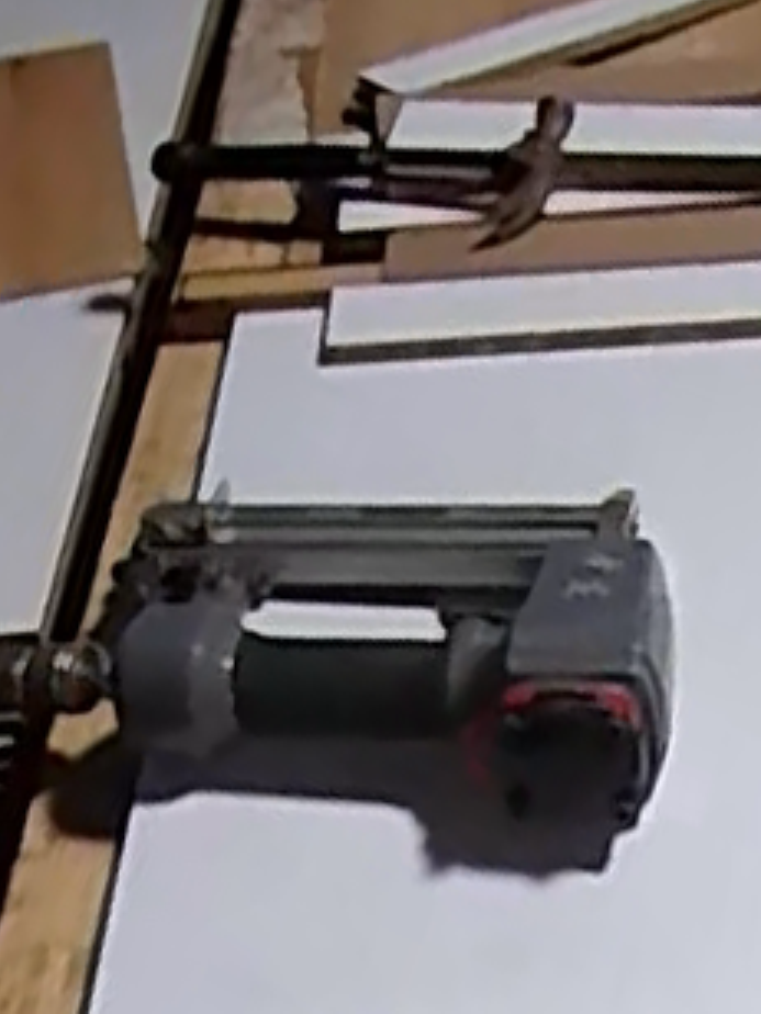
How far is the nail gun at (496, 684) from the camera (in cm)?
71.1
